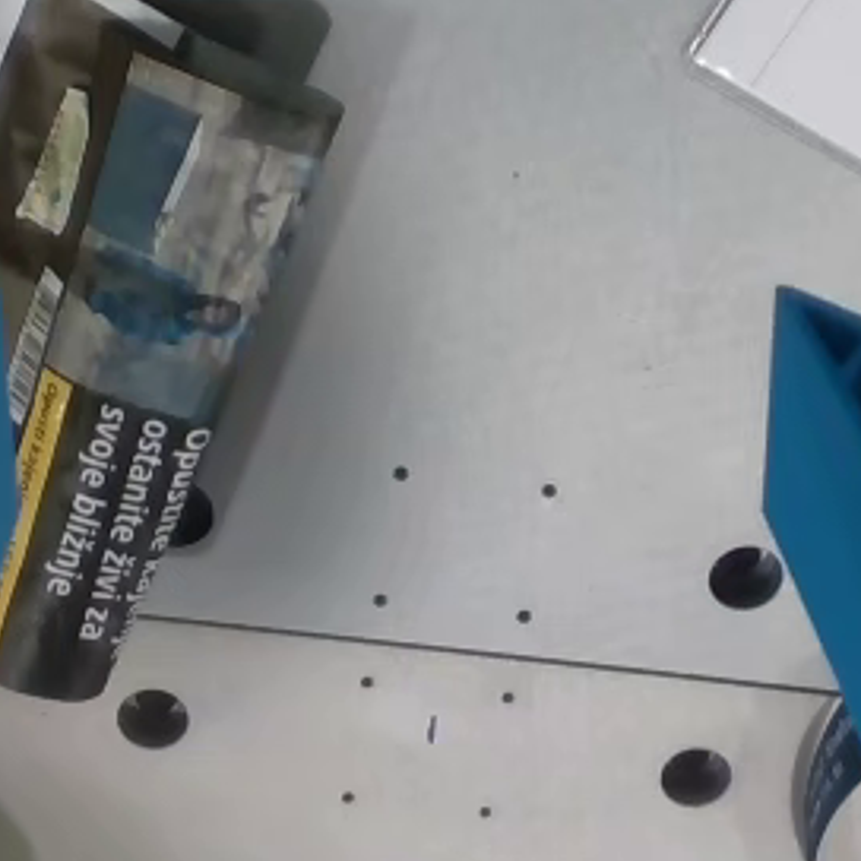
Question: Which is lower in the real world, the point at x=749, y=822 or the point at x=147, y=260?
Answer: The point at x=749, y=822

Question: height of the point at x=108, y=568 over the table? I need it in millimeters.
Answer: About 41mm

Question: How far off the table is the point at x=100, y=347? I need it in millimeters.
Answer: About 34mm

